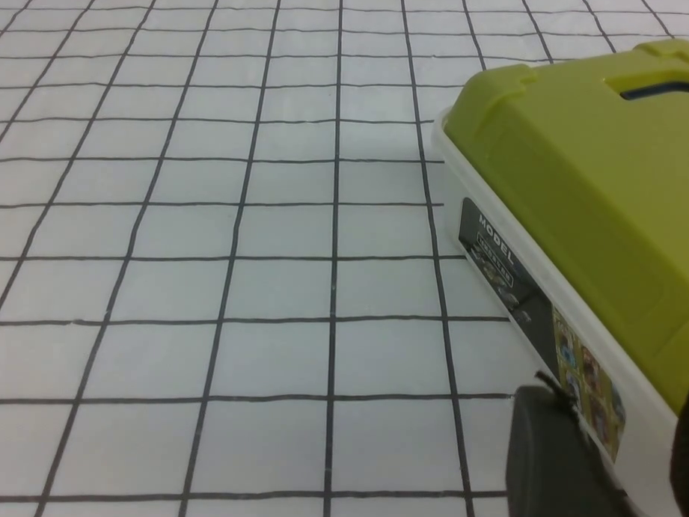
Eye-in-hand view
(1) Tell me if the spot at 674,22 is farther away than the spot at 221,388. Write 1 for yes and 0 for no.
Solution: 1
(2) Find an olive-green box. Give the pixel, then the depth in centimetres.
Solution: 622,197, 22.9 cm
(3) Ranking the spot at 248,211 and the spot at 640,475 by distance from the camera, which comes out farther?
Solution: spot at 248,211
